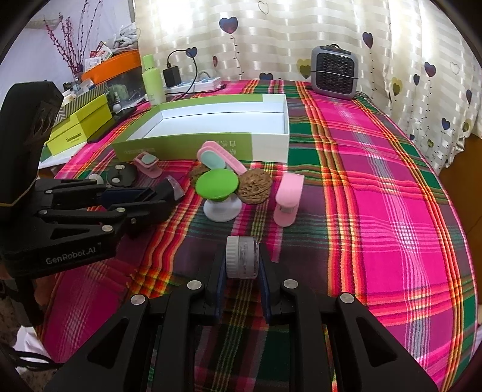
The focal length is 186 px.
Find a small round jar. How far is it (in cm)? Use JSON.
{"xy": [242, 256], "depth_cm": 10.4}
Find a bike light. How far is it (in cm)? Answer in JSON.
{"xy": [172, 189], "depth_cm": 15.9}
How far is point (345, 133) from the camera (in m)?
0.23
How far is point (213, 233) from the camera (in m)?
0.14
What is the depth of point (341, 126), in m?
0.25
